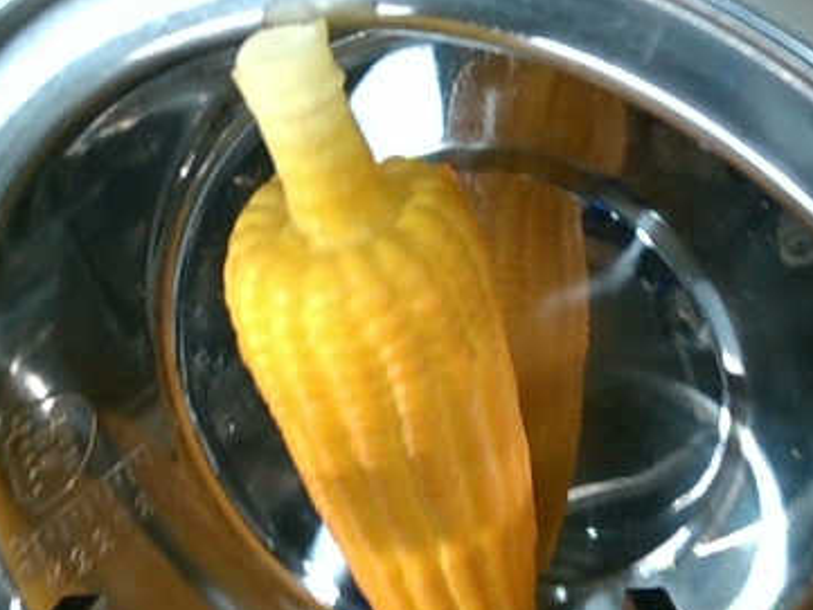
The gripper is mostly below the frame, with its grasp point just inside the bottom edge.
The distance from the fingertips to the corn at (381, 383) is 4.3 centimeters.
